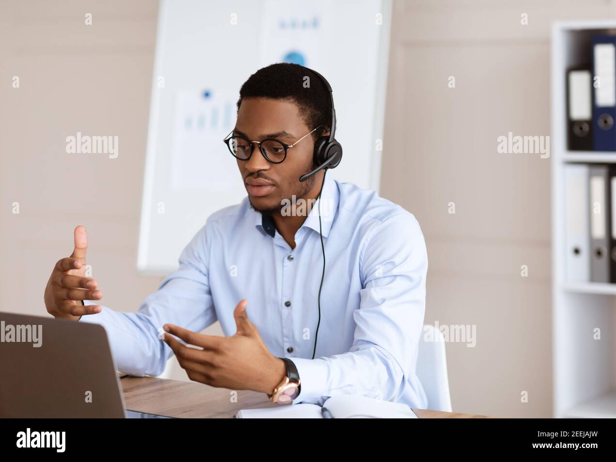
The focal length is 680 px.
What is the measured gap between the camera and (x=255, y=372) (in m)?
1.02

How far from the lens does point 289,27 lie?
8.20 ft

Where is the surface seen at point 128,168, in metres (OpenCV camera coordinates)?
(-0.84, -0.29, 3.15)

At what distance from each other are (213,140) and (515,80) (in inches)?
45.5

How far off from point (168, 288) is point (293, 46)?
48.4 inches

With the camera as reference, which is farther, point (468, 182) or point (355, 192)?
point (468, 182)

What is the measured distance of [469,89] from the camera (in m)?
2.58

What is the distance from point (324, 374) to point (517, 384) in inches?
65.1

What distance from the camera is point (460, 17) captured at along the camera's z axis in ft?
8.46

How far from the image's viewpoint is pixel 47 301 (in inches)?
50.0

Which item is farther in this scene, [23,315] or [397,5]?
[397,5]

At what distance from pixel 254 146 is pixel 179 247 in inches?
48.2

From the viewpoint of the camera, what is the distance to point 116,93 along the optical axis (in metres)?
3.15

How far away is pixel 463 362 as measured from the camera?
262 cm

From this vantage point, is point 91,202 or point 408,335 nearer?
point 408,335

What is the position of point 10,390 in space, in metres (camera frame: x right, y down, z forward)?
(-0.43, 0.23, 0.98)

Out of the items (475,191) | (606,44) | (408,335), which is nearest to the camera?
(408,335)

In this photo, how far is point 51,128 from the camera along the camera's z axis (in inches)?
130

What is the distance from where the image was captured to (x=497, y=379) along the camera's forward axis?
8.46ft

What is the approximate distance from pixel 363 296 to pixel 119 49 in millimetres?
2226

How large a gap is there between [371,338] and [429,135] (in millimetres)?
1498

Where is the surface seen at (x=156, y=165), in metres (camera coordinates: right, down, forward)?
(-0.60, -0.26, 2.65)

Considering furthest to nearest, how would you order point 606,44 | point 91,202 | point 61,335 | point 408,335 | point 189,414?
point 91,202, point 606,44, point 408,335, point 189,414, point 61,335
